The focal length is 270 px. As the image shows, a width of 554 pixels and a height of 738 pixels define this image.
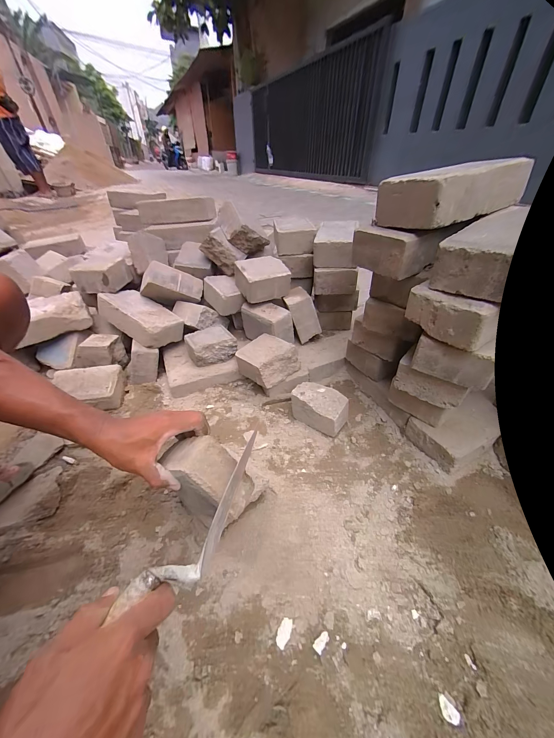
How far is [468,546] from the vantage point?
15.87 inches

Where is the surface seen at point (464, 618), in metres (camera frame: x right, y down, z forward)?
(0.236, 0.313, 0.343)

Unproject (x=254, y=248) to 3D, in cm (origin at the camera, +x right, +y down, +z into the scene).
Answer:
(-6.0, -32.7, 74.0)

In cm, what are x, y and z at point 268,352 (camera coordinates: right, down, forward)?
(-2.0, -3.8, 61.5)

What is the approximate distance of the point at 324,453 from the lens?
542 mm

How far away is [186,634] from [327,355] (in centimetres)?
55.7

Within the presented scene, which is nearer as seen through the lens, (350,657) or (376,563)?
(350,657)

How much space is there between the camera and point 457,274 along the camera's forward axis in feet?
1.124

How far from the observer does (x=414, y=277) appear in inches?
16.98

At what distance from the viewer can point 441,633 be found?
334 mm

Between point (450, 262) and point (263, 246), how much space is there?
52.4 centimetres

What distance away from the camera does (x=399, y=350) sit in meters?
0.528

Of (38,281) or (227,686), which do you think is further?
(38,281)

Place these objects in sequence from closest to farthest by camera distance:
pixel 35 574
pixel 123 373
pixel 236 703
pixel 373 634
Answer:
pixel 236 703
pixel 373 634
pixel 35 574
pixel 123 373

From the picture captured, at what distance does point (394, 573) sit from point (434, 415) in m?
0.256

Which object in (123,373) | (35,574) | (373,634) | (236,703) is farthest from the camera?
(123,373)

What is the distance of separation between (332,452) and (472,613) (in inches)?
10.96

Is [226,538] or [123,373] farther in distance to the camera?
[123,373]

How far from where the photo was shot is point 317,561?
40.3cm

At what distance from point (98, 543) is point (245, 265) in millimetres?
617

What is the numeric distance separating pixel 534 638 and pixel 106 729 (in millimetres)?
449

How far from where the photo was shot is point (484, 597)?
1.166 feet

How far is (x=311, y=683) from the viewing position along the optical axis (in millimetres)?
311
